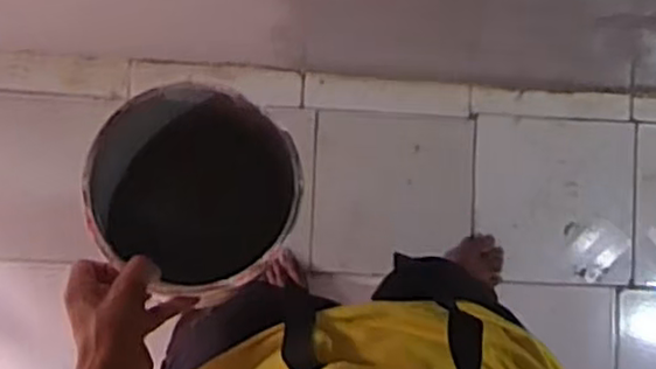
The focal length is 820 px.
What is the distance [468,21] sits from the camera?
1533 millimetres

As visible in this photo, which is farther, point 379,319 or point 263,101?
point 263,101

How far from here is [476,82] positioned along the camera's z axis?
5.198 feet

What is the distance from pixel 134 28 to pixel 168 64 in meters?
0.09

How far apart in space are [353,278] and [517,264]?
318mm

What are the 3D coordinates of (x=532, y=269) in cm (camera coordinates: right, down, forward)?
(39.4, 16.3, 158.0)

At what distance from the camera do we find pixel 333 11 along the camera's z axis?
152.4 centimetres

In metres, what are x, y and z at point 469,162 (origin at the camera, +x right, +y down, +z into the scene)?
(0.273, -0.041, 1.579)

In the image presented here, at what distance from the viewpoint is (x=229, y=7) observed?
1.49 m

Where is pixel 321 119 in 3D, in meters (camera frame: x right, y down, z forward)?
(-0.012, -0.123, 1.568)

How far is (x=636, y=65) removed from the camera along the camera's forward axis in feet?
5.30

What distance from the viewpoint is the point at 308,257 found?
1549 mm

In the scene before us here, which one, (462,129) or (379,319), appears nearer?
(379,319)

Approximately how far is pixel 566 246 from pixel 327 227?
18.26 inches

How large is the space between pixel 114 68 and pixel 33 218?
0.32 meters

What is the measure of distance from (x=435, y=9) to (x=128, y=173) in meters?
0.86

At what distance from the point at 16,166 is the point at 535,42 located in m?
1.00

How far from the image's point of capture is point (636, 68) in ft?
5.30

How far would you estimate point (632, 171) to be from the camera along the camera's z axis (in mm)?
1611

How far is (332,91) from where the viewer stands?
1568 mm

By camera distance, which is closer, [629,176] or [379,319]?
[379,319]
